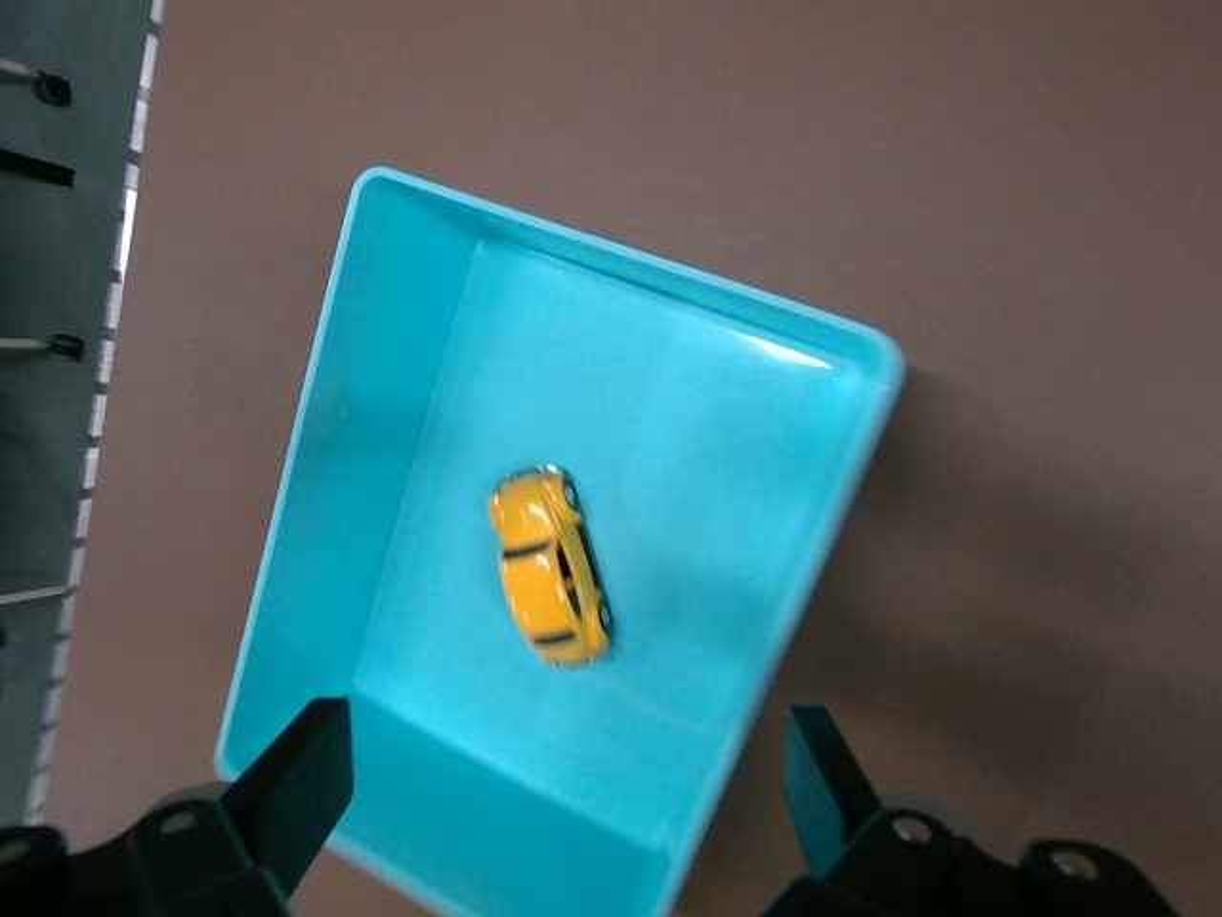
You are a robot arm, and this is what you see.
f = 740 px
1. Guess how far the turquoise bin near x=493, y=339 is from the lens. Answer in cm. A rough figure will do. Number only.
42
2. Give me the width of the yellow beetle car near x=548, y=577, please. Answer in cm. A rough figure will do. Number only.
5
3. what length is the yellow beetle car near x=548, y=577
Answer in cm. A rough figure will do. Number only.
11
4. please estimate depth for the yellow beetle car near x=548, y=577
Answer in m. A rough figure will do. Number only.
0.38
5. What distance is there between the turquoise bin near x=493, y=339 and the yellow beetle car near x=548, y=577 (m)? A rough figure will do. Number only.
0.14
